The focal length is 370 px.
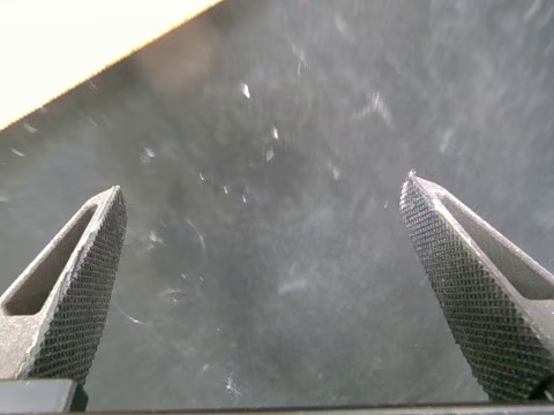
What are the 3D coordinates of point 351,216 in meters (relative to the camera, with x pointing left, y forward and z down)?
(-0.049, 0.260, 0.006)

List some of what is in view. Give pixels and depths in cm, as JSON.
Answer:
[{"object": "black table", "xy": [263, 92], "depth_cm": 26.3}]

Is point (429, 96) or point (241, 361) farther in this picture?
point (429, 96)

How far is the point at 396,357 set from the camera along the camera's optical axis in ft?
0.820

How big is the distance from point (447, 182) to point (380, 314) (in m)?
0.107

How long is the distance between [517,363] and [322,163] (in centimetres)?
19.3

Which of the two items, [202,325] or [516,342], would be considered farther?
[202,325]

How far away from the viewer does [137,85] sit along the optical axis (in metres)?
0.245

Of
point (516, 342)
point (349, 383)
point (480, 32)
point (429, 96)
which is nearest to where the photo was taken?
point (516, 342)

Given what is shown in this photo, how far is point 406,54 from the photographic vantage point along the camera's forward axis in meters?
0.295

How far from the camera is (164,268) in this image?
0.228 m

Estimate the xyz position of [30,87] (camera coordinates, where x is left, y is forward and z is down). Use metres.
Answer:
(0.159, 0.222, -0.078)

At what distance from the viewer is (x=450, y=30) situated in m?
0.309

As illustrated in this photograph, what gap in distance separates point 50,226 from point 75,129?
66 mm

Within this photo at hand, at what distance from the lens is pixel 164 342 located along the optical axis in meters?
0.220

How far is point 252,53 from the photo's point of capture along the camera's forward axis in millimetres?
266

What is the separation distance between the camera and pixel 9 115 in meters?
0.220

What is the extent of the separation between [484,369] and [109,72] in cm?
25.8
